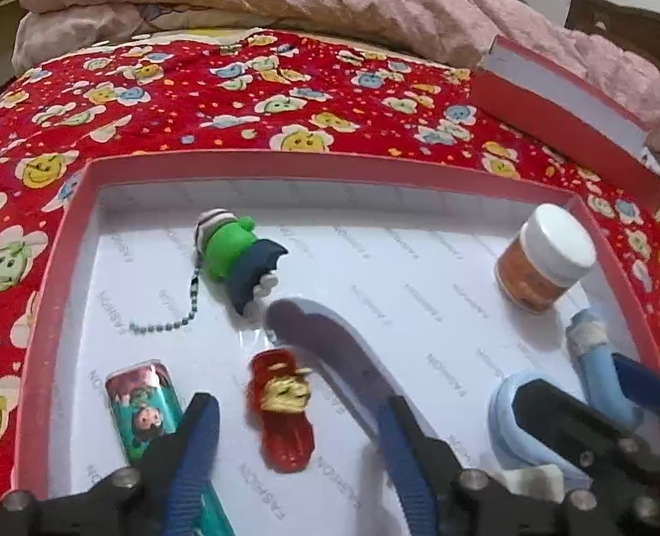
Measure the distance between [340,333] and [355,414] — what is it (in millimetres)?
31

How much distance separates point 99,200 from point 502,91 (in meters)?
0.41

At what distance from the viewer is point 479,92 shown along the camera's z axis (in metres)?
0.39

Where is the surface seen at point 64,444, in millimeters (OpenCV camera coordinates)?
(-89, 58, 98)

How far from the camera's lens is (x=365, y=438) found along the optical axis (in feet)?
0.43

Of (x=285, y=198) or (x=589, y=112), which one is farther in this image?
(x=589, y=112)

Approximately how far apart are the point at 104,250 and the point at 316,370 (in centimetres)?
10.7

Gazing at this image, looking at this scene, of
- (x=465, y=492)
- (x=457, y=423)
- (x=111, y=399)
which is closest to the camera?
(x=465, y=492)

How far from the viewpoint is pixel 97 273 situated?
145mm

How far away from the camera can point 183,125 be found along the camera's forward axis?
23.1cm

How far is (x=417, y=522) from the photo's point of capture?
7.7 cm

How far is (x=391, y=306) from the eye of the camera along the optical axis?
168mm

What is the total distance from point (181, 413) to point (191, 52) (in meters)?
0.41

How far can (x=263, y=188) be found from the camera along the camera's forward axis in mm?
177

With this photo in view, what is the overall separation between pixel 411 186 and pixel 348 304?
7.3cm

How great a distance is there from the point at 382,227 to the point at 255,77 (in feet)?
0.66

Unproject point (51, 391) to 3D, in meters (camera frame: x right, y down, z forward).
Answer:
(-0.091, 0.039, 0.098)

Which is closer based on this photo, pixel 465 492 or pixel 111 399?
pixel 465 492

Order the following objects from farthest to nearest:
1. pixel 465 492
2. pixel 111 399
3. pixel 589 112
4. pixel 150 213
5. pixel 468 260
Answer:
pixel 589 112 → pixel 468 260 → pixel 150 213 → pixel 111 399 → pixel 465 492

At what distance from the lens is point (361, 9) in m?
0.55

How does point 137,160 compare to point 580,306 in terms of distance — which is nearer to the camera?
point 137,160

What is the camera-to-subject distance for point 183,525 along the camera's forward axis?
67mm

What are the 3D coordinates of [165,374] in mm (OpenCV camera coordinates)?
(-56, 36, 119)
